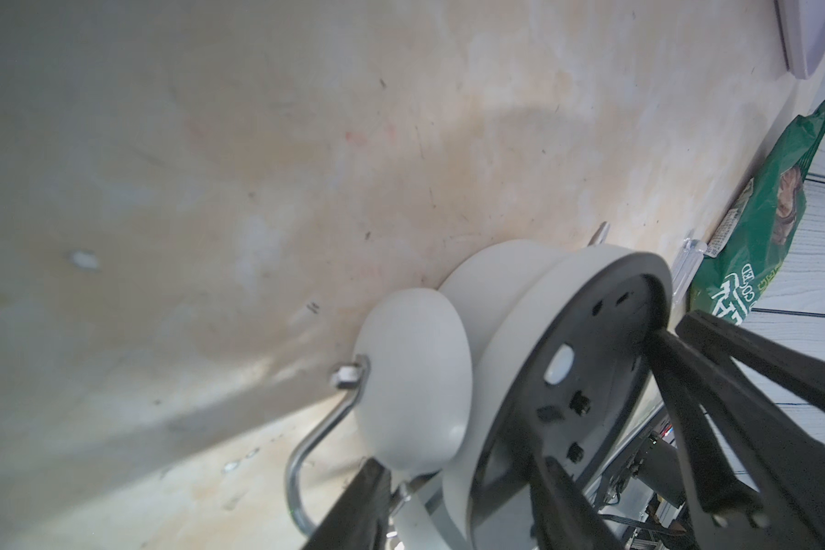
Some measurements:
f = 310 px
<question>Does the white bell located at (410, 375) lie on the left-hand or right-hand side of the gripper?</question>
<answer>left</answer>
